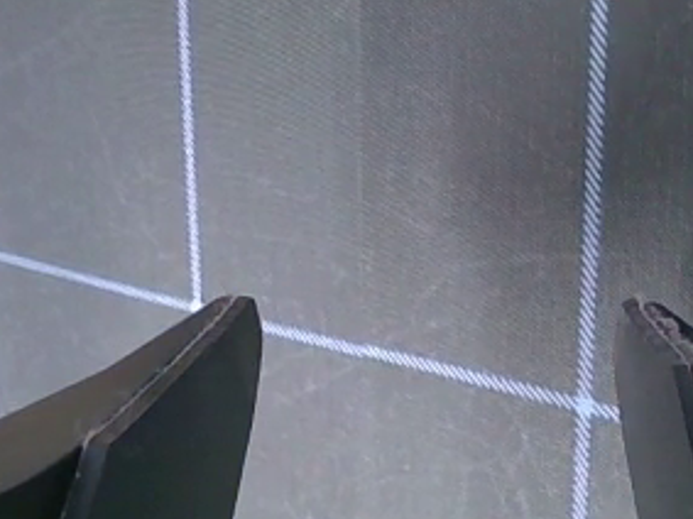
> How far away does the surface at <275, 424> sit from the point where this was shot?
242 millimetres
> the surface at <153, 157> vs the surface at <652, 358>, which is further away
the surface at <153, 157>
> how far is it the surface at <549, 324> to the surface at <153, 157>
117 millimetres
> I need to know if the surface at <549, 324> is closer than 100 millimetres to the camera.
no
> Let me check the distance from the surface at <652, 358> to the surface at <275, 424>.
131 millimetres
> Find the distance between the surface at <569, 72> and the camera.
169 millimetres
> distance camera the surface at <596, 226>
173 millimetres
